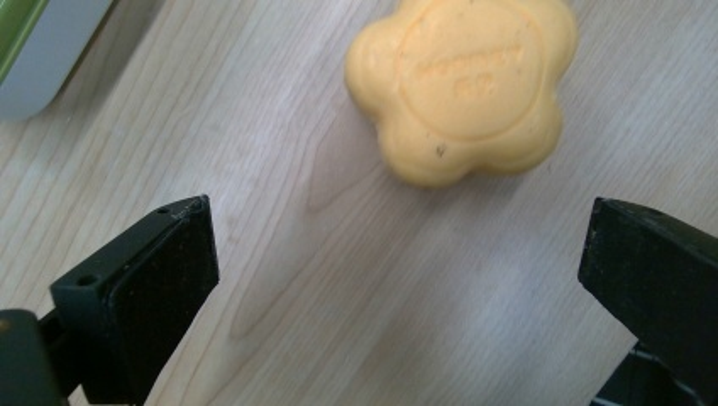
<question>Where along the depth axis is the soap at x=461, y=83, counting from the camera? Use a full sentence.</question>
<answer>The soap at x=461, y=83 has a depth from the camera of 92 millimetres.</answer>
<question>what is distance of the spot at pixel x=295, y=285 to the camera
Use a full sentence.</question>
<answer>The estimated depth of the spot at pixel x=295, y=285 from the camera is 138 millimetres.</answer>
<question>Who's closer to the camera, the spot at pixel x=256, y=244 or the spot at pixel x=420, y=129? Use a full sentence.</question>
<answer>The spot at pixel x=256, y=244 and the spot at pixel x=420, y=129 differ in depth, and the closer of them is the spot at pixel x=420, y=129.</answer>
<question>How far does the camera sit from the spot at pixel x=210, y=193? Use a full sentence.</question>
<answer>Seen from the camera, the spot at pixel x=210, y=193 lies at a depth of 136 millimetres.</answer>
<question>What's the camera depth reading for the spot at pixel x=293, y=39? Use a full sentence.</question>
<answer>The distance between the lens and the spot at pixel x=293, y=39 is 130 millimetres.</answer>
